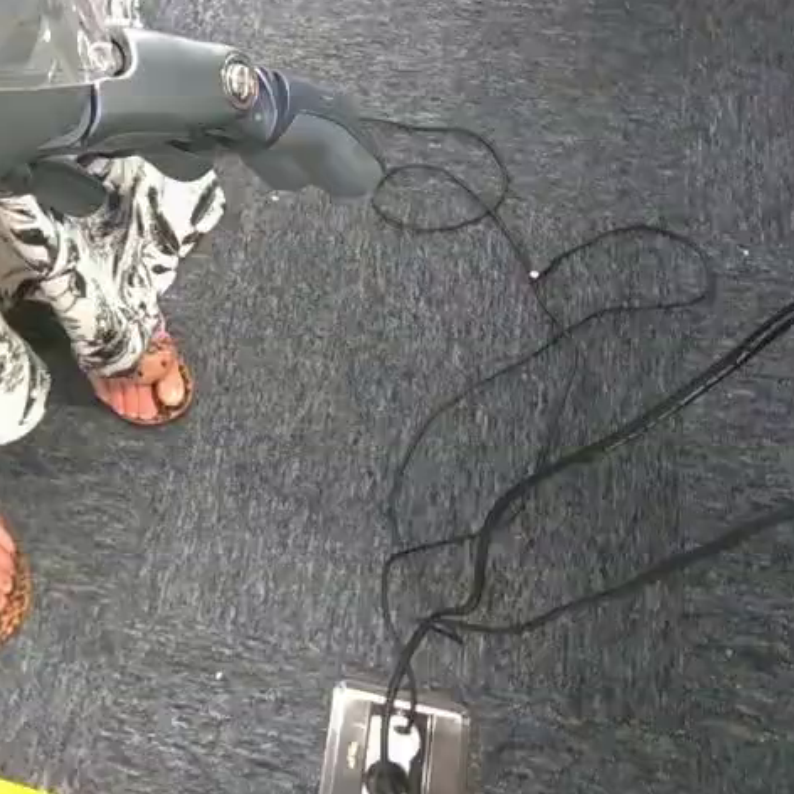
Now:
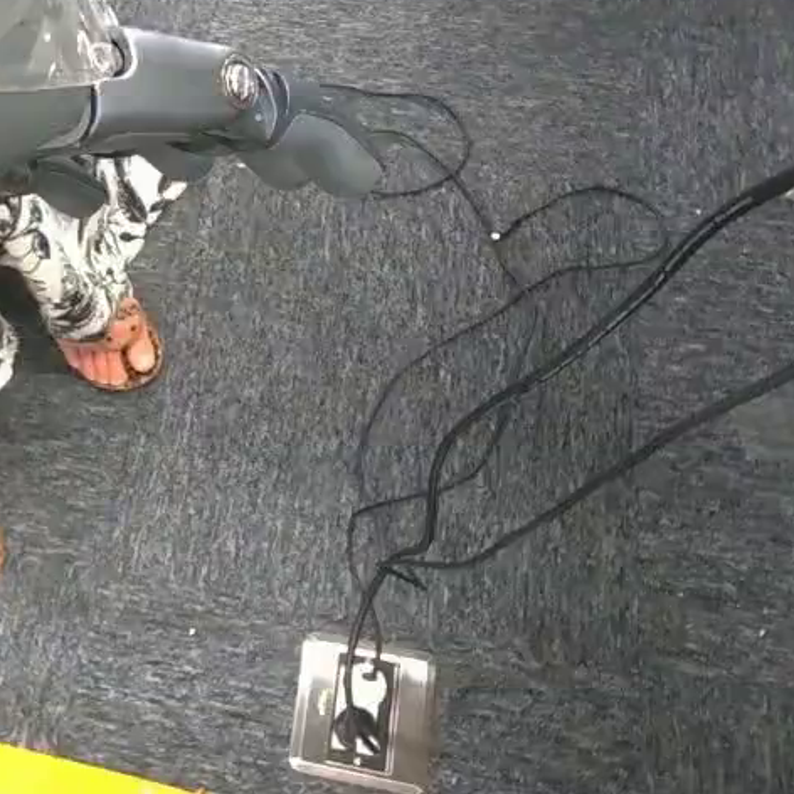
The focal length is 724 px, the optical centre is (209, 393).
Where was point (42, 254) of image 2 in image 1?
[79, 293]
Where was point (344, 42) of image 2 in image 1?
[380, 75]
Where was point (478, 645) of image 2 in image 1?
[515, 699]
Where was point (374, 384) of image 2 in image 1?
[408, 424]
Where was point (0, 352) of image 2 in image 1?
[33, 392]
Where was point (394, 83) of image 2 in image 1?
[431, 117]
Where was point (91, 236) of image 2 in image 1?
[125, 270]
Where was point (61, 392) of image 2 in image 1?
[90, 425]
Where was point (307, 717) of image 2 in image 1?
[335, 769]
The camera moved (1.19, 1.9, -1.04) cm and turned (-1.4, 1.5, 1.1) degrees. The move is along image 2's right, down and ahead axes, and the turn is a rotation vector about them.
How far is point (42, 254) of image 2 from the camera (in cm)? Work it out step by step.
Same point in image 1: (79, 293)
Lens distortion: small
With the camera's turn undone = (79, 293) rotated by (1.4, -1.5, -1.1) degrees = (57, 277)
Shift in y = 277 - 254 = 23 px
Pixels from centre = 277 - 393 = -116 px
Depth = (focal length · move down - pixels from centre · move ahead) / shift = (724 · 1.9 - (-116) · (-1.04)) / 23 = (1375.6 - 120.64) / 23 = 1254.96 / 23 = 54.6 cm
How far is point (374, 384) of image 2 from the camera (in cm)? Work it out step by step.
Same point in image 1: (408, 424)
Lens distortion: small
With the camera's turn undone = (408, 424) rotated by (1.4, -1.5, -1.1) degrees = (388, 403)
Shift in y = 403 - 384 = 19 px
Pixels from centre = 403 - 393 = 10 px
Depth = (focal length · move down - pixels from centre · move ahead) / shift = (724 · 1.9 - 10 · (-1.04)) / 19 = (1375.6 - (-10.4)) / 19 = 1386 / 19 = 72.9 cm
